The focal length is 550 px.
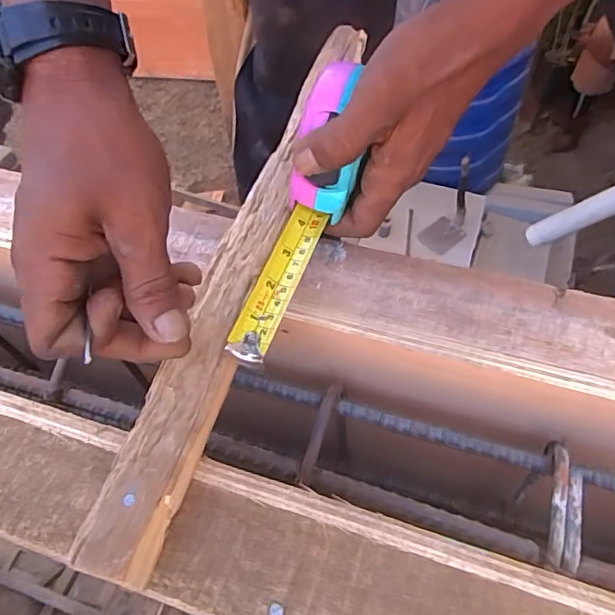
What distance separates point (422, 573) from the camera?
25.9 centimetres

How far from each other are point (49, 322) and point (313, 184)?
0.17 metres

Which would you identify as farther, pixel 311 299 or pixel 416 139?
pixel 311 299

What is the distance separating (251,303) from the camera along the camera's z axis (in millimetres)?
304

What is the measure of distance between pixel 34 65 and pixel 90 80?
2.3cm

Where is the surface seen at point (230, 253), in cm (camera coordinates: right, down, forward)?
(-4.9, -3.4, 34.8)

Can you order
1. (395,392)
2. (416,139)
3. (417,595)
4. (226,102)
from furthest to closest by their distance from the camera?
1. (226,102)
2. (395,392)
3. (416,139)
4. (417,595)

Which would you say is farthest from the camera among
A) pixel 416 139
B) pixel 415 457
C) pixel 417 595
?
pixel 415 457

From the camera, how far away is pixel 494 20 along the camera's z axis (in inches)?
10.46

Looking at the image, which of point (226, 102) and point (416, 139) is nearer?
point (416, 139)

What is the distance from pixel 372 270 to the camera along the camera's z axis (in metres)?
0.36

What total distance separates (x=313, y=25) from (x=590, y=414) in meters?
0.39

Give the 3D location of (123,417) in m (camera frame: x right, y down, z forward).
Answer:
(-0.121, 0.072, 0.362)

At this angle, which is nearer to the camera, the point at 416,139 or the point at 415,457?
the point at 416,139

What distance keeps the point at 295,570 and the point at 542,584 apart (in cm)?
11.4

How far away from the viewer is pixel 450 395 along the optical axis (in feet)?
1.18

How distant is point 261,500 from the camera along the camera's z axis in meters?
0.28

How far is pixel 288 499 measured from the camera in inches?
11.03

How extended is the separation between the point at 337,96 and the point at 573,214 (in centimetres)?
213.0

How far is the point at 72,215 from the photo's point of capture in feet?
0.75

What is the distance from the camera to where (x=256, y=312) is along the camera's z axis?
11.96 inches

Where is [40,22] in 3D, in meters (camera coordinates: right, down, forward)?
(-0.109, -0.116, 0.224)

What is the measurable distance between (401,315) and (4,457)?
24.0cm
